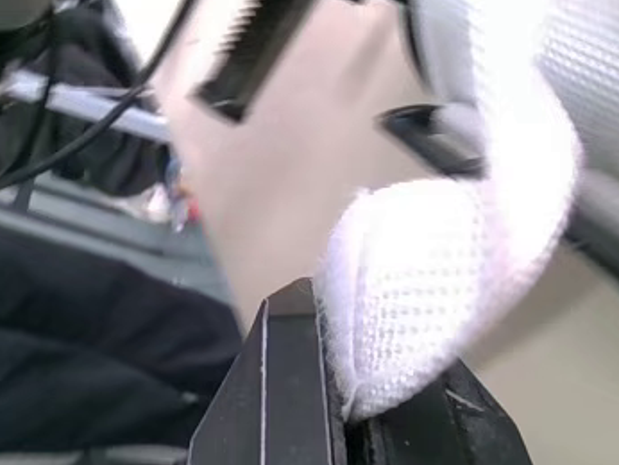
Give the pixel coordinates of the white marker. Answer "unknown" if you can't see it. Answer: unknown
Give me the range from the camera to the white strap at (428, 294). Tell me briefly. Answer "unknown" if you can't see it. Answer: I'd say 0.067 m.
